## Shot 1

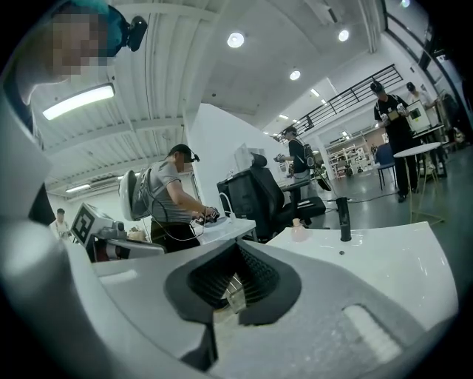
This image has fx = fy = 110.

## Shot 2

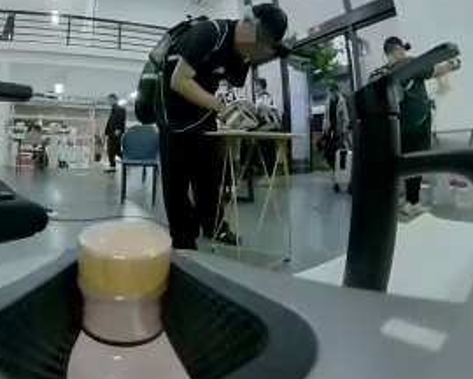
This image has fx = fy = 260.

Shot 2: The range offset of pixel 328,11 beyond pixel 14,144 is 0.82 meters.
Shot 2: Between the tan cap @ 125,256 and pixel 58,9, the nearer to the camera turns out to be the tan cap @ 125,256.
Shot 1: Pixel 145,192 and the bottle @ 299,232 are 0.95 meters apart.
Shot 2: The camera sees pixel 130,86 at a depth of 4.92 meters.
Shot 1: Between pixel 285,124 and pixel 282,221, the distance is 6.83 meters.
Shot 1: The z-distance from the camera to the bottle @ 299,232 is 0.47 meters.
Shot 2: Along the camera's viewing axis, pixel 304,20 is 4.74 meters out.
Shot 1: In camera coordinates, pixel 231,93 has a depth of 4.34 meters.
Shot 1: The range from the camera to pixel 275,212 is 1.05 meters.
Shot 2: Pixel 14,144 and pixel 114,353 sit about 5.17 meters from each other.
